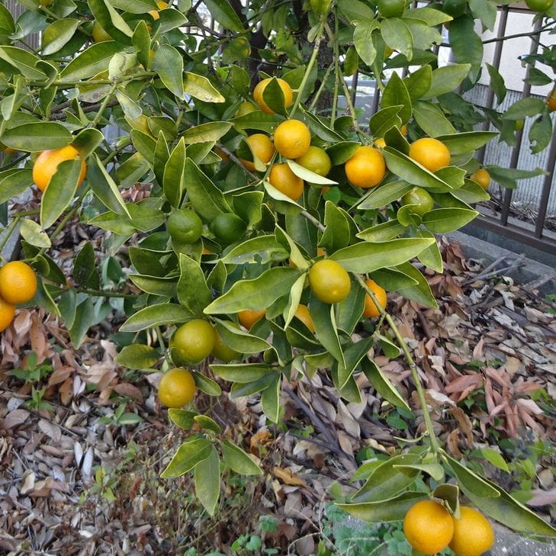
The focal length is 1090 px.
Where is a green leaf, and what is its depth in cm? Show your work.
Location: (380, 253)
Edge pixels: (332, 258), (435, 242)
Size in the image = √((435 − 332)² + (258 − 242)²) = 104 px
Real size ≈ 7.5 cm
Depth = focal length × real size / size in the image = 1090 × 7.5 / 104 = 78.6 cm
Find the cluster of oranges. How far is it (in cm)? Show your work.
Location: (447, 530)
Edge pixels: (403, 522), (493, 539)
Size in the image = √((493 − 403)² + (539 − 522)²) = 92 px
Real size ≈ 6.7 cm
Depth = focal length × real size / size in the image = 1090 × 6.7 / 92 = 79.4 cm
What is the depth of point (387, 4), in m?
0.94
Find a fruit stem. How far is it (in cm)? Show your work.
Location: (410, 364)
Edge pixels: (357, 272), (441, 450)
Size in the image = √((441 − 357)² + (450 − 272)²) = 197 px
Real size ≈ 14.7 cm
Depth = focal length × real size / size in the image = 1090 × 14.7 / 197 = 81.3 cm
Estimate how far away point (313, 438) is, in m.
1.69
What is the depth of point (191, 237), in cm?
83.0
